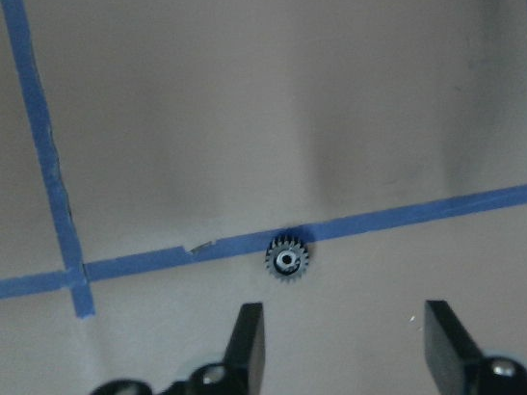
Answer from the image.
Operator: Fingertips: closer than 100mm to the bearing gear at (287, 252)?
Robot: Yep
